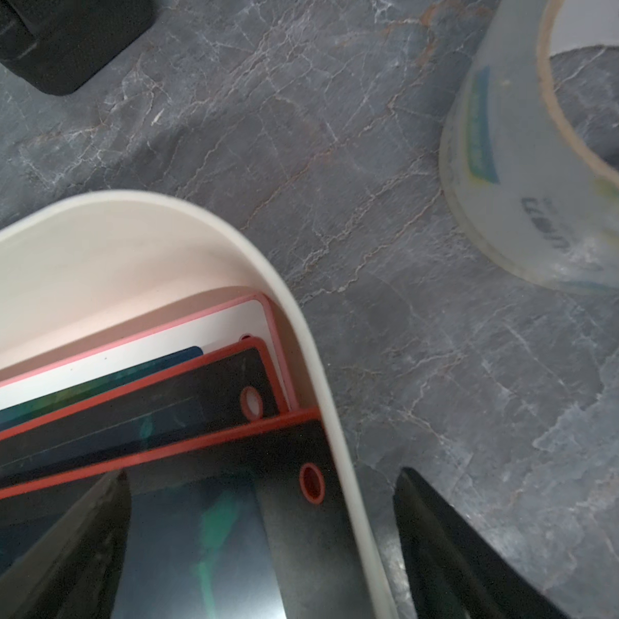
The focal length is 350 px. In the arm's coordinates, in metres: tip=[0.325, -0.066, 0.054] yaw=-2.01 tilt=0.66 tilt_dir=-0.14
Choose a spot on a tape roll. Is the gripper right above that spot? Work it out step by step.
Tape roll: at (558, 217)
Where the gripper would land: (291, 456)
Error right in the picture: about 0.079 m
Error up in the picture: about 0.070 m
Picture right, in the arm's axes = (cos(yaw), sin(yaw)) = (cos(-2.01), sin(-2.01)) = (-0.425, -0.905)
Picture up, in the arm's axes = (-sin(yaw), cos(yaw)) = (0.905, -0.425)
Move = error right * picture right + error up * picture up = 0.079 * (-0.425, -0.905) + 0.070 * (0.905, -0.425) = (0.030, -0.101) m
New position = tip + move = (0.325, -0.066) + (0.030, -0.101) = (0.355, -0.167) m
Distance to move = sqrt(0.030^2 + (-0.101)^2) = 0.105 m
Lined up (within 0.02 m)? 0.105 >= 0.02, so no
